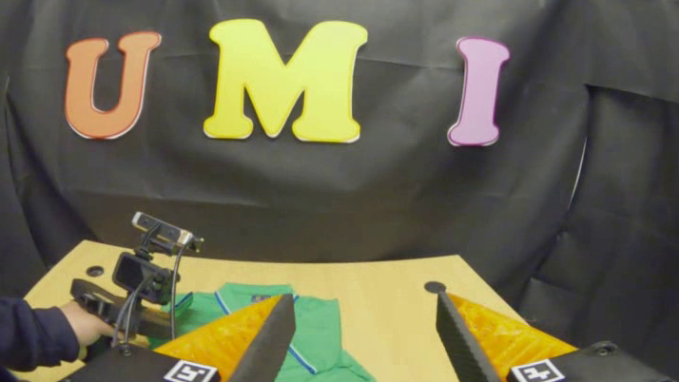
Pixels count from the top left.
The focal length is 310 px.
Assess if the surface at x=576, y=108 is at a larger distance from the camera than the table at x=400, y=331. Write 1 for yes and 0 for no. 1
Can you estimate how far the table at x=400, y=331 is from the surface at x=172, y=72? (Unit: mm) 800
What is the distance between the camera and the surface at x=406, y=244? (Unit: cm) 80.2
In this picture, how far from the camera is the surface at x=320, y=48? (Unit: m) 0.616
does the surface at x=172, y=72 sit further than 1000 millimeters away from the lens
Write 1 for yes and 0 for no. 0
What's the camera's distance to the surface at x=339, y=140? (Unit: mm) 672
